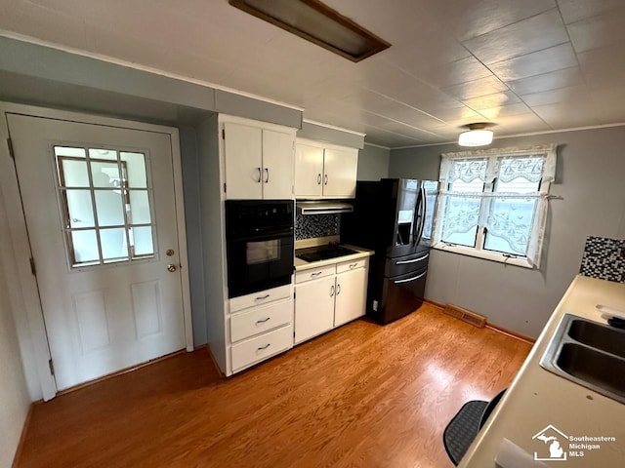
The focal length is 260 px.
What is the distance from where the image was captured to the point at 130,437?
162 cm

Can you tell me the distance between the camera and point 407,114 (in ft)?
7.06

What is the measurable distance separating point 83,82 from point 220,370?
218 cm

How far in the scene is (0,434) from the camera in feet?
4.33

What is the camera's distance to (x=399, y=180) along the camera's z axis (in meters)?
2.71

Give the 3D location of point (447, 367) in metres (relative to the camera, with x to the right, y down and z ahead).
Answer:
(1.24, 1.22, 2.34)

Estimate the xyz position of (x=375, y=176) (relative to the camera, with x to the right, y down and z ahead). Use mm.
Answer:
(943, -855, 3836)

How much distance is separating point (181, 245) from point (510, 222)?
3434 mm

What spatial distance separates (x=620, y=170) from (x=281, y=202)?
294cm

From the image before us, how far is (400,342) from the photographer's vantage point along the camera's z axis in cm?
270

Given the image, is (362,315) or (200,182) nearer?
(200,182)

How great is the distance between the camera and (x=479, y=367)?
2357mm

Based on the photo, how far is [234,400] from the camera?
1.92 meters

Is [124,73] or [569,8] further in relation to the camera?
[124,73]

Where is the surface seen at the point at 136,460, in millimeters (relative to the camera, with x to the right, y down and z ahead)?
(-1020, 1314, 1482)

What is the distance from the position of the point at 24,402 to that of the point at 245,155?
87.2 inches

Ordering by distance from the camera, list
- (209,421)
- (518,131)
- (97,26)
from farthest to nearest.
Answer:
(518,131) → (209,421) → (97,26)

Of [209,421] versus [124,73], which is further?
[209,421]

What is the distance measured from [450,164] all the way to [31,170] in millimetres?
3996

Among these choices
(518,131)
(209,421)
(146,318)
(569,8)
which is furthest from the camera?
(518,131)

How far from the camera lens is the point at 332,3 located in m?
0.88

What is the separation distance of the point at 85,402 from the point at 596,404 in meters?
2.85

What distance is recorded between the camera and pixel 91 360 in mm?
2006
